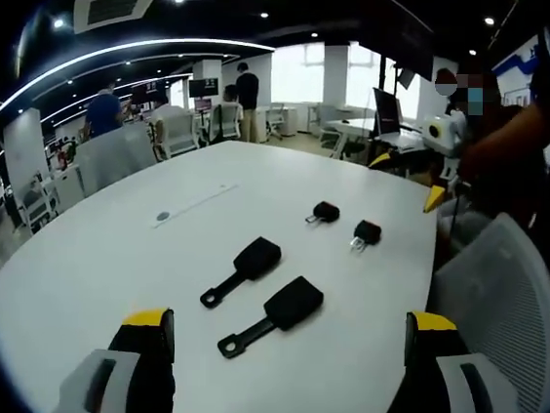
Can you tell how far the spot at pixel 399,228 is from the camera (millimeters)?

410 mm.

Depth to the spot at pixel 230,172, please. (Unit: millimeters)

728 mm.

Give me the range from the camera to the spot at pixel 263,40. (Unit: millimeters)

4154 mm.

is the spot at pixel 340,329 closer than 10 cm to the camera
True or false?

False.

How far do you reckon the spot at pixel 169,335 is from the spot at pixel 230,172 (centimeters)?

68.6 cm.

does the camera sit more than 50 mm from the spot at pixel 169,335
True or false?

True.

